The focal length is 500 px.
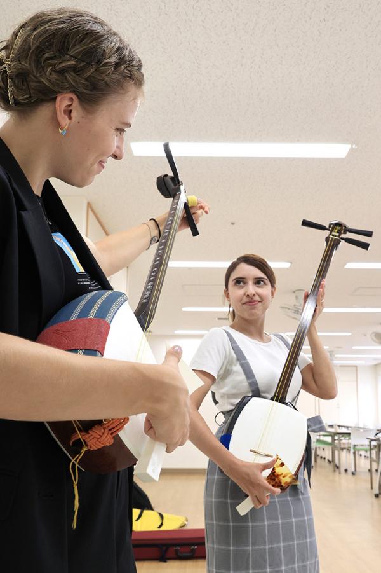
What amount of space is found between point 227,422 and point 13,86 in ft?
3.82

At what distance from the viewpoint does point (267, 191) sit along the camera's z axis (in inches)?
189

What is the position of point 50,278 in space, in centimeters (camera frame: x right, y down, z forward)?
(-20, -1, 71)

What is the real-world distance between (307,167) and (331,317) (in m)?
6.82

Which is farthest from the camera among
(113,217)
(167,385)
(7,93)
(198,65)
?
(113,217)

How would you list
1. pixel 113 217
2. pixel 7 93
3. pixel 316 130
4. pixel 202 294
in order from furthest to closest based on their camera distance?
pixel 202 294 → pixel 113 217 → pixel 316 130 → pixel 7 93

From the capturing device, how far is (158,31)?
274 centimetres

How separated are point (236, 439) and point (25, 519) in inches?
39.0

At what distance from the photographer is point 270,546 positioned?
140cm

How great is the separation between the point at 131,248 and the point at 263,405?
2.05ft

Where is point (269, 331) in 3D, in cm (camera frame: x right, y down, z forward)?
(199, 112, 1265)

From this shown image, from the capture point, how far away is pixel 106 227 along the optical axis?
5996 mm

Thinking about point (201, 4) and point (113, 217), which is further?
point (113, 217)

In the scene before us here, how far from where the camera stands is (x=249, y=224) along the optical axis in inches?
228

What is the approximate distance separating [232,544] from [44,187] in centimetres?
110

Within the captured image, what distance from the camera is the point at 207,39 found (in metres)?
2.79

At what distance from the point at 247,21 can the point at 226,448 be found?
2199mm

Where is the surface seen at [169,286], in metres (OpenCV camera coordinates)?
(-0.36, 0.00, 8.55)

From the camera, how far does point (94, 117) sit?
77 cm

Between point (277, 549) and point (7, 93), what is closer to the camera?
point (7, 93)

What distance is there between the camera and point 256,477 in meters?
1.38

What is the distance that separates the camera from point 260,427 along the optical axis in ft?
4.99
